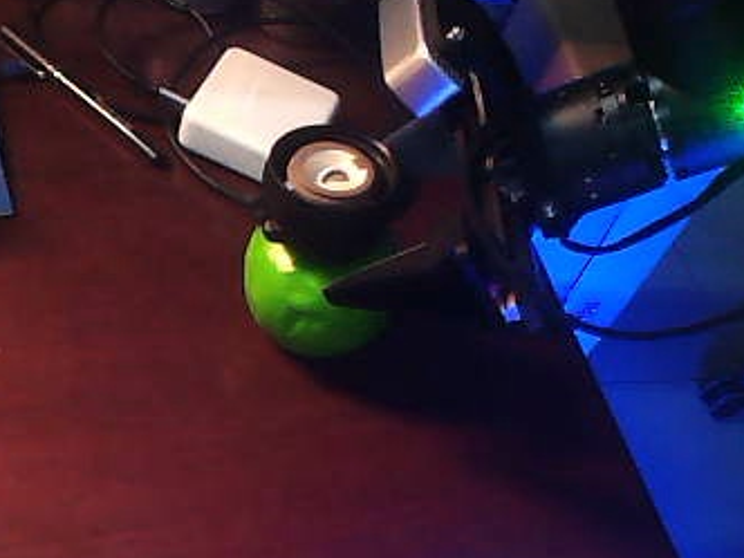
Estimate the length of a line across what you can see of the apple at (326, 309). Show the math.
Real size ≈ 7.3 cm
Endpoints: (246, 280), (383, 330)
Apparent size = √((383 - 246)² + (330 - 280)²) = 146 px
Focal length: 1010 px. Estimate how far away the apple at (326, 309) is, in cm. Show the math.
Depth = focal length × real size / apparent size = 1010 × 7.3 / 146 = 50.5 cm
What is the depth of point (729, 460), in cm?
163.5
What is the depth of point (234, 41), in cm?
69.3
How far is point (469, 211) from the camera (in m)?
0.42
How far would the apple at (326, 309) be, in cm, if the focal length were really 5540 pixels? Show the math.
Depth = focal length × real size / apparent size = 5540 × 7.3 / 146 = 277.0 cm
